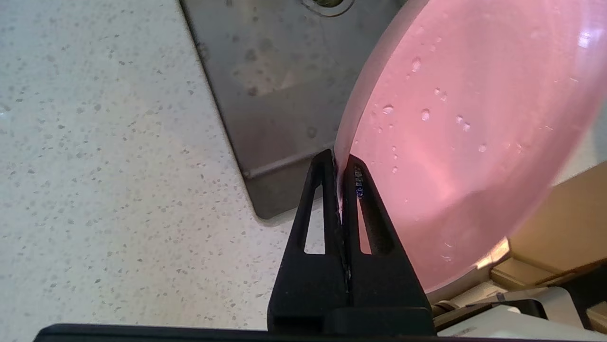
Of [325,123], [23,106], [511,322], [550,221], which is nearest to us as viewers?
[23,106]

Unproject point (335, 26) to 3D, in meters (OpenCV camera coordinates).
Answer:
(0.053, -0.255, 0.526)

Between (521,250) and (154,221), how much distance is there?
5.412ft

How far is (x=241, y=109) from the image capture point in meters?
0.477

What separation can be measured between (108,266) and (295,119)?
0.344 meters

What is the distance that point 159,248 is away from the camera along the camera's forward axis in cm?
26.3

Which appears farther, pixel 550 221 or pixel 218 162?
pixel 550 221

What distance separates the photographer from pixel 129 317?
260 millimetres

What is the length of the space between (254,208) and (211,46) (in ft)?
0.949

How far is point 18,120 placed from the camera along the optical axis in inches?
8.85

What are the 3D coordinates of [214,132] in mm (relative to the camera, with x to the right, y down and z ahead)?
(-78, -37, 267)

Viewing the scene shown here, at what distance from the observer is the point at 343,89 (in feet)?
1.772

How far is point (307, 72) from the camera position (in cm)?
51.3

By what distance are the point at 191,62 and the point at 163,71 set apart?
2.4cm

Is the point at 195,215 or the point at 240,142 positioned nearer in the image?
the point at 195,215

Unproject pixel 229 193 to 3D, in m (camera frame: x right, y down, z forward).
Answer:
(-0.067, 0.016, 0.275)

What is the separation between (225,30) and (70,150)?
0.301 meters

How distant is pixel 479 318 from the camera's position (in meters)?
0.407

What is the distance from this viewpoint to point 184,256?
0.269m

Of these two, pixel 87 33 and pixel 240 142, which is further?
pixel 240 142

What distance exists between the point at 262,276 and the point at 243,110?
0.908 feet

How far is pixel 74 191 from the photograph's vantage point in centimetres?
24.1

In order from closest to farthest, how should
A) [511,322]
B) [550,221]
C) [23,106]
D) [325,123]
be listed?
[23,106], [511,322], [325,123], [550,221]
